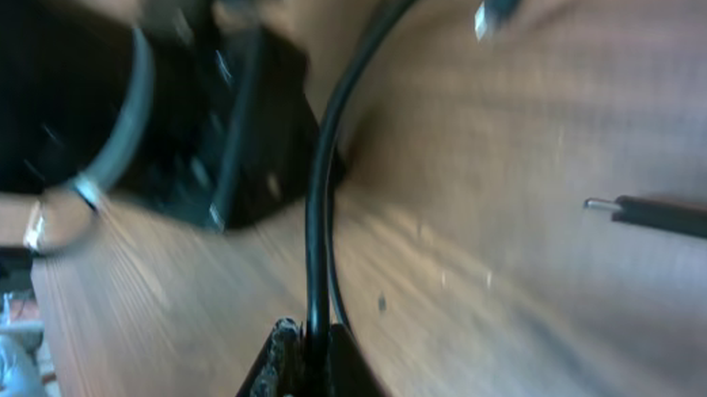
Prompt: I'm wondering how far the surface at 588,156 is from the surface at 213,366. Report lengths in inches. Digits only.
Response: 10.2

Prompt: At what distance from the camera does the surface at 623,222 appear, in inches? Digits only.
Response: 5.7

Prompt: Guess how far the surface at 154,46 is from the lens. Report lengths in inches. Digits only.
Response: 4.9

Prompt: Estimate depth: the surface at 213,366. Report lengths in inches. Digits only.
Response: 11.7

